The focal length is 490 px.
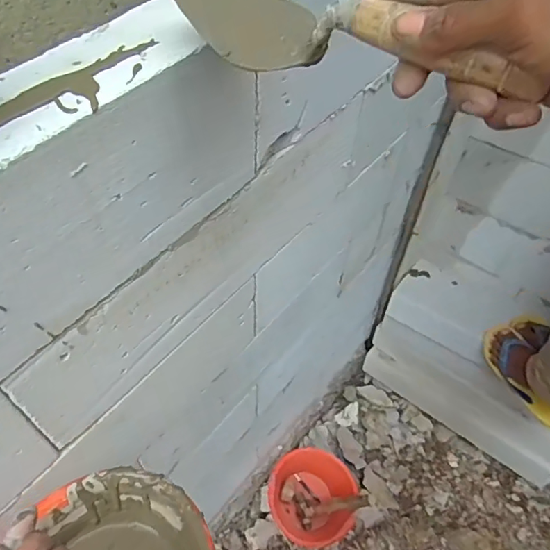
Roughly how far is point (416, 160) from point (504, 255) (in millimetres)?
506

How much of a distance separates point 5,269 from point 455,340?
1512 mm

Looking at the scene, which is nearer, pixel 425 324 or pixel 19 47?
pixel 19 47

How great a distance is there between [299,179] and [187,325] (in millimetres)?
256

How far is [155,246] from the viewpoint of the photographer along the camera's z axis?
50.5cm

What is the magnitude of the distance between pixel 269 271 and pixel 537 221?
2.886 feet

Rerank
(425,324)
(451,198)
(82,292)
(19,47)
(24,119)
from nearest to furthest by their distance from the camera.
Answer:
(24,119) < (82,292) < (19,47) < (451,198) < (425,324)

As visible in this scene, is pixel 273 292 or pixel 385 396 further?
pixel 385 396

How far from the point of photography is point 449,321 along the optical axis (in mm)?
1640

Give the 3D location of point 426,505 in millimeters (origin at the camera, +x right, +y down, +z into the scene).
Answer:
(446, 691, 1593)

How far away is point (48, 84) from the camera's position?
35.8 centimetres

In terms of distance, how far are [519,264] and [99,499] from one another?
1280 millimetres

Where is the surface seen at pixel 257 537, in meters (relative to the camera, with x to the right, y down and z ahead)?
(-0.061, 0.776, 1.513)

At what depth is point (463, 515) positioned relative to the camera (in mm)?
1544

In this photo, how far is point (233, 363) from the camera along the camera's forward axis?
0.892 meters

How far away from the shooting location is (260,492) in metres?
1.614

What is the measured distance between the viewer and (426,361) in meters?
1.725

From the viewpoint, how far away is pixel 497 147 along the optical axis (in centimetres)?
128.2

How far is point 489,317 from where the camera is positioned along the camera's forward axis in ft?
5.149

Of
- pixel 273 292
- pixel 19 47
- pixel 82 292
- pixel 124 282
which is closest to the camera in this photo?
pixel 82 292

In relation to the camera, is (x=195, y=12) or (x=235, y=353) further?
(x=235, y=353)

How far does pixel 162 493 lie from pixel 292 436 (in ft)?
3.694

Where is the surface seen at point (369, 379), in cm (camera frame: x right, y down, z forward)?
(32.8, 36.8, 183.9)
